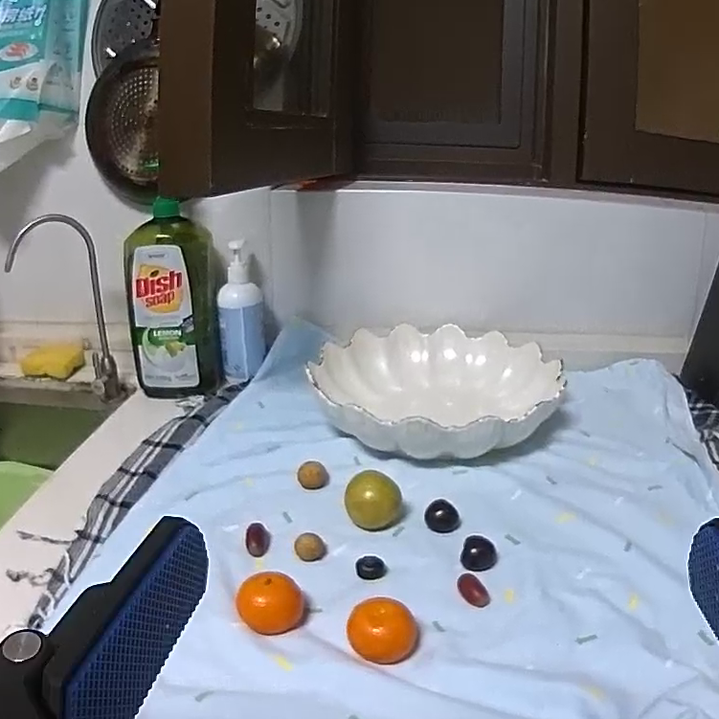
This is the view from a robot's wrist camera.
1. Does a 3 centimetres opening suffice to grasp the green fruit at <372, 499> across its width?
no
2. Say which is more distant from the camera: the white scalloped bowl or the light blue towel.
white scalloped bowl
